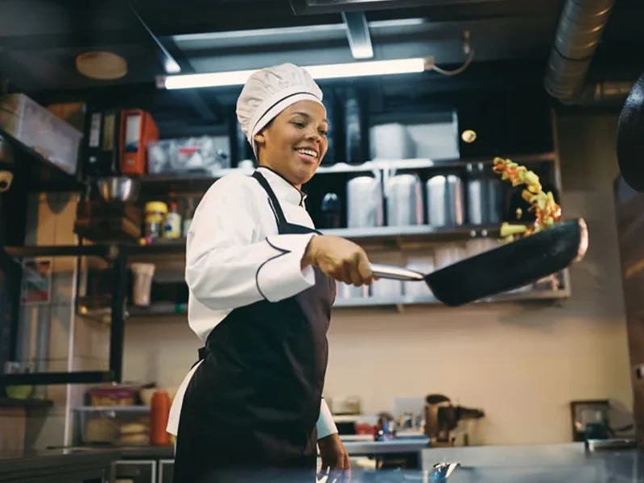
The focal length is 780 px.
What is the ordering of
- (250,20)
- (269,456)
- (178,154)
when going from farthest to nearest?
1. (178,154)
2. (250,20)
3. (269,456)

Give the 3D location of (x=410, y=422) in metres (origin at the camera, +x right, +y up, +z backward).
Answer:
(0.42, -0.85, -3.67)

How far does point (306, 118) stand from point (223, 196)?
255mm

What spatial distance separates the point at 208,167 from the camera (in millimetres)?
3857

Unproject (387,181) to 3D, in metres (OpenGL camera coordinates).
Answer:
(0.32, 0.29, -3.75)

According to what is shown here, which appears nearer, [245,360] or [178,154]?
[245,360]

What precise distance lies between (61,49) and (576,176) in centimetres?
265

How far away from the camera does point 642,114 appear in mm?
1868

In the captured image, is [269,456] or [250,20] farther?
[250,20]

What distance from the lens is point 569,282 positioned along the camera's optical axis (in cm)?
375

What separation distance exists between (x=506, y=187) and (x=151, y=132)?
1820 millimetres

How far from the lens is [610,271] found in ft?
13.0

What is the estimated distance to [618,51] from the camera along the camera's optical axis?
3.78 metres

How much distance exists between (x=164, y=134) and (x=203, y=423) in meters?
3.29

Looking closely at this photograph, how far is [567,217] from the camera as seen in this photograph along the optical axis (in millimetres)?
3943

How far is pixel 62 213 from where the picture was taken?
396 centimetres

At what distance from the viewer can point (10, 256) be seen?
11.9ft

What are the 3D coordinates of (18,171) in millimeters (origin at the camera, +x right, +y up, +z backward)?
(-1516, 348, -3895)

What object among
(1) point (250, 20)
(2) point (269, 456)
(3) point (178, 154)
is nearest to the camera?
(2) point (269, 456)

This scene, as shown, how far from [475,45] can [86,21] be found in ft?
5.88

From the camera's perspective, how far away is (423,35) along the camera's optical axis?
3.63 metres

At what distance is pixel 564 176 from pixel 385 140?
3.32 feet

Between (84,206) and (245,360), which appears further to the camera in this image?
(84,206)
